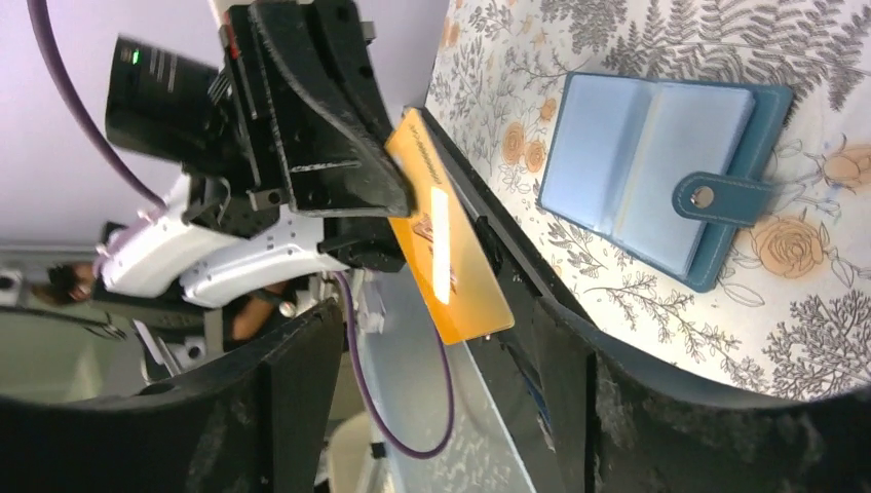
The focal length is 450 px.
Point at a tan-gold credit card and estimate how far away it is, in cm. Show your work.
Location: (440, 243)
Edge pixels: (392, 136), (480, 335)
Size in pixels = sqrt((480 - 392)**2 + (335 - 136)**2) = 218 px
Actual size ~ 8.5 cm
Depth = focal length * actual size / size in pixels = 450 * 8.5 / 218 = 17.5 cm
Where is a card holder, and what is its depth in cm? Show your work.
Location: (664, 143)
Edge pixels: (639, 257), (682, 81)
Size in pixels = sqrt((682 - 639)**2 + (257 - 81)**2) = 181 px
Actual size ~ 10.0 cm
Depth = focal length * actual size / size in pixels = 450 * 10.0 / 181 = 24.9 cm
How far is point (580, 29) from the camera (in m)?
0.33
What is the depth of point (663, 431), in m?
0.06
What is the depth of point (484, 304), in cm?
16.0
